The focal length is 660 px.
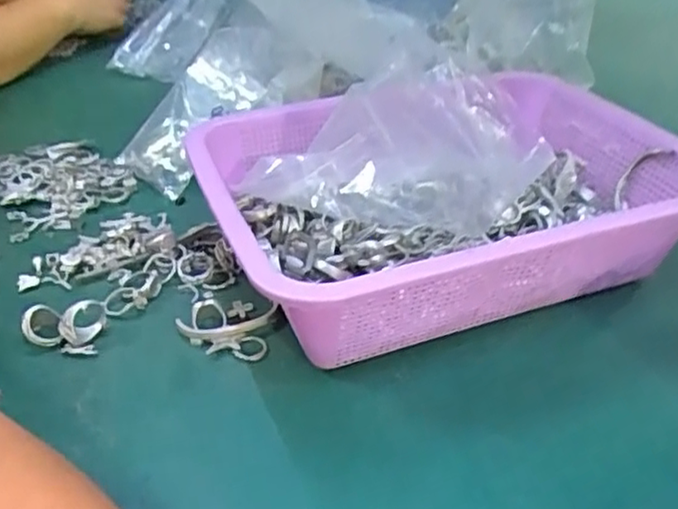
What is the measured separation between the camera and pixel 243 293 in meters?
0.433

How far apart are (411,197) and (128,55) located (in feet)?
1.470

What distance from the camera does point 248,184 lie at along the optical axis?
0.443m

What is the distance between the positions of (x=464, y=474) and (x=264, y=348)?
13.7 centimetres

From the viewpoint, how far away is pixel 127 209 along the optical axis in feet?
1.711

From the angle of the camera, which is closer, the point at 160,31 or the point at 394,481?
the point at 394,481

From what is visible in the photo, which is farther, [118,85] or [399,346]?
[118,85]

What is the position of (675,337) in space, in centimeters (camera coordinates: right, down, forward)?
(20.6, 5.1, 40.2)

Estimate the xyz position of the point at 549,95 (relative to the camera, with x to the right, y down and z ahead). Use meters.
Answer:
(0.169, -0.128, 0.530)

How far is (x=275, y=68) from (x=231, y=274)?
22.5 cm

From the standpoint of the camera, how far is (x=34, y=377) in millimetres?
367

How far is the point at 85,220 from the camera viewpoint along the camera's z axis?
50.0 cm

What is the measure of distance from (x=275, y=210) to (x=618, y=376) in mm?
238

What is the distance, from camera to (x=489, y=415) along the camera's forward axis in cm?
34.8

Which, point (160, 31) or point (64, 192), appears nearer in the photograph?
point (64, 192)

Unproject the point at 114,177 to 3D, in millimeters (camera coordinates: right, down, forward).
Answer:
(-186, -64, 545)

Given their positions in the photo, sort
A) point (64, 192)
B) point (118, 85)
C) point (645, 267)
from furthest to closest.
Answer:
point (118, 85) → point (64, 192) → point (645, 267)

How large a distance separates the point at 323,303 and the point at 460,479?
10.9cm

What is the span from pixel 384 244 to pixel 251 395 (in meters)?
0.123

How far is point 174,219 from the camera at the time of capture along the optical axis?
50.5 centimetres

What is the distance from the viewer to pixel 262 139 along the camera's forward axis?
18.95 inches

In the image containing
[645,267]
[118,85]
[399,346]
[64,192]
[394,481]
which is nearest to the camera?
[394,481]

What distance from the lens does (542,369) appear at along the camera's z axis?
0.383 m
